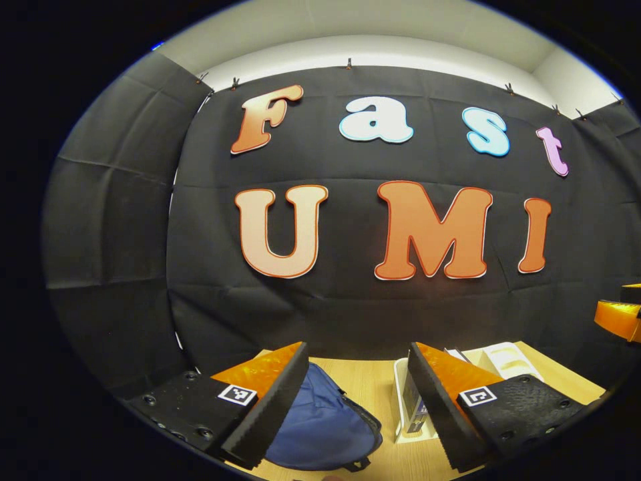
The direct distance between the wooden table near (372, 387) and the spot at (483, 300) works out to 20.2 in.
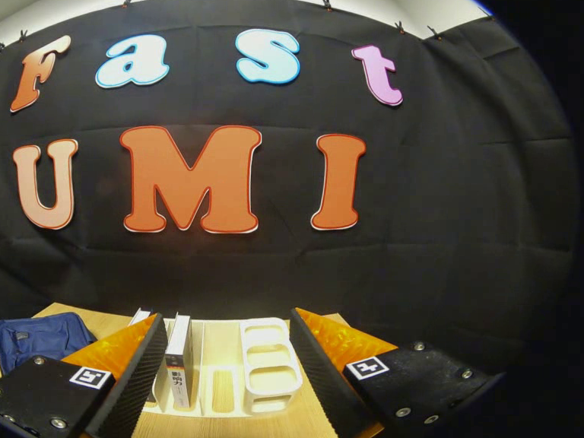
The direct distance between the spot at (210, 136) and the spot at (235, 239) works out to 12.7 in.
